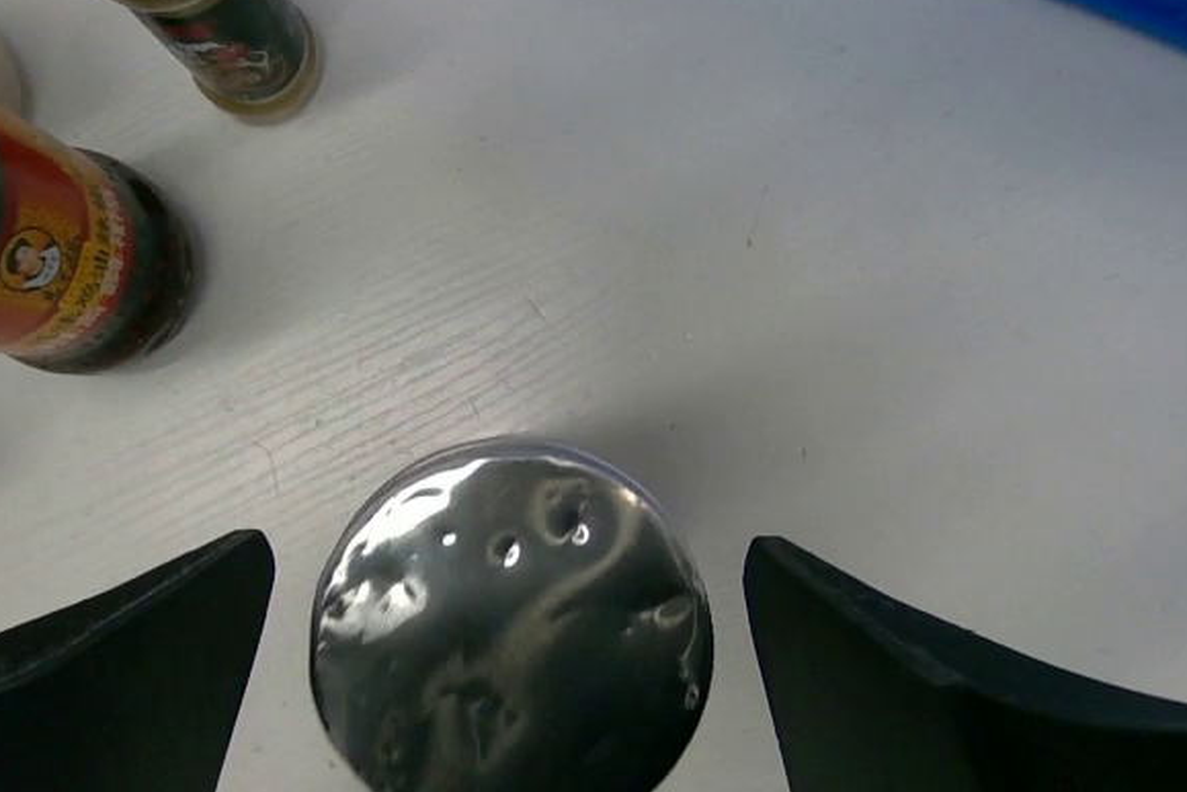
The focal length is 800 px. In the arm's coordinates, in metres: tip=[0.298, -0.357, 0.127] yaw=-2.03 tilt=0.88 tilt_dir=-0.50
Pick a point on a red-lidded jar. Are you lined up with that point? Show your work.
Red-lidded jar: pixel (37, 251)
Where the gripper would land if lowered vertically: (506, 552)
Offset right in the image ≈ -0.102 m
Offset up in the image ≈ 0.062 m
Image right, in the arm's axes = (cos(yaw), sin(yaw)) = (cos(-2.03), sin(-2.03)) = (-0.443, -0.896)
Image up, in the arm's axes = (-sin(yaw), cos(yaw)) = (0.896, -0.443)
Move = offset right · image right + offset up · image up = -0.102 · (-0.443, -0.896) + 0.062 · (0.896, -0.443) = (0.101, 0.064) m
Goal = tip + move = (0.298, -0.357) + (0.101, 0.064) = (0.399, -0.293) m
Length of the move = √(0.101² + 0.064²) = 0.120 m
Lined up (within 0.02 m)? 0.120 ≥ 0.02, so no
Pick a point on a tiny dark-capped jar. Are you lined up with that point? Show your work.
Tiny dark-capped jar: pixel (220, 11)
Where the gripper would land if lowered vertically: (506, 552)
Offset right in the image ≈ -0.069 m
Offset up in the image ≈ 0.123 m
Image right, in the arm's axes = (cos(yaw), sin(yaw)) = (cos(-2.03), sin(-2.03)) = (-0.443, -0.896)
Image up, in the arm's axes = (-sin(yaw), cos(yaw)) = (0.896, -0.443)
Move = offset right · image right + offset up · image up = -0.069 · (-0.443, -0.896) + 0.123 · (0.896, -0.443) = (0.141, 0.007) m
Goal = tip + move = (0.298, -0.357) + (0.141, 0.007) = (0.439, -0.350) m
Length of the move = √(0.141² + 0.007²) = 0.141 m
Lined up (within 0.02 m)? 0.141 ≥ 0.02, so no
